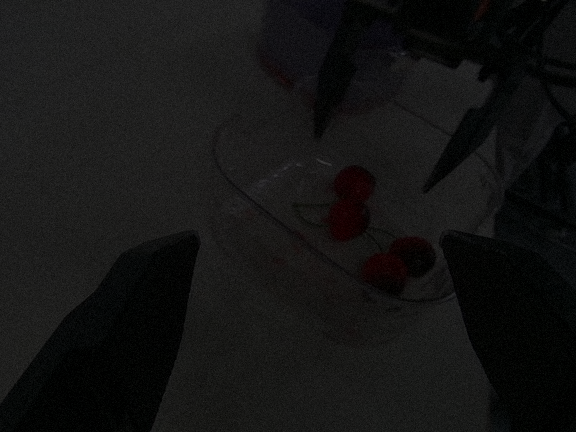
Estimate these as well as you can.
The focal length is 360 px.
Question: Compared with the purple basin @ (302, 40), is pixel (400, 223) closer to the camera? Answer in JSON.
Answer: {"estimate": true}

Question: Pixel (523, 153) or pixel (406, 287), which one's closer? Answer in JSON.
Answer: {"estimate": "pixel (406, 287)"}

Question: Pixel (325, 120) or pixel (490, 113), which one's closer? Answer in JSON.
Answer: {"estimate": "pixel (490, 113)"}

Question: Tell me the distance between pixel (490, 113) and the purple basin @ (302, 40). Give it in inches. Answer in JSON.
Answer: {"estimate_in": 7.5}

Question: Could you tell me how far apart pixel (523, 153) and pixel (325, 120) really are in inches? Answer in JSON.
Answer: {"estimate_in": 37.2}

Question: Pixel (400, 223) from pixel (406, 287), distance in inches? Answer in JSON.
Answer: {"estimate_in": 2.3}

